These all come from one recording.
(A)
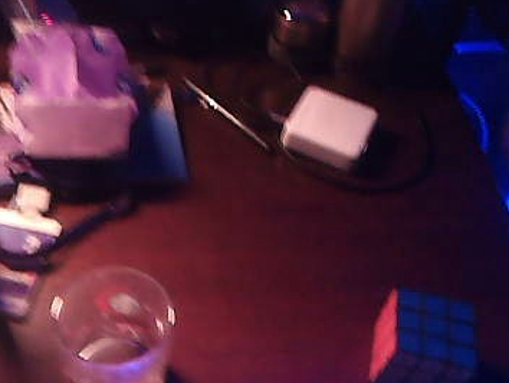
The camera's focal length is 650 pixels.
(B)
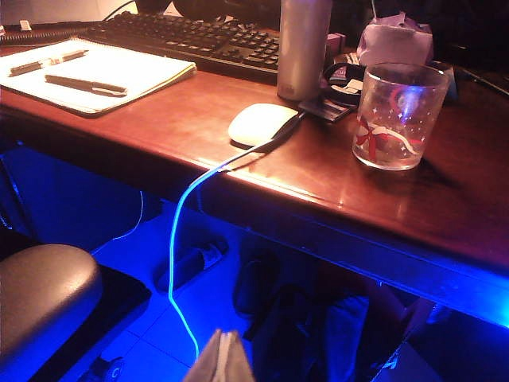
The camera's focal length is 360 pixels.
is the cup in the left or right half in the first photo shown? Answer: Left
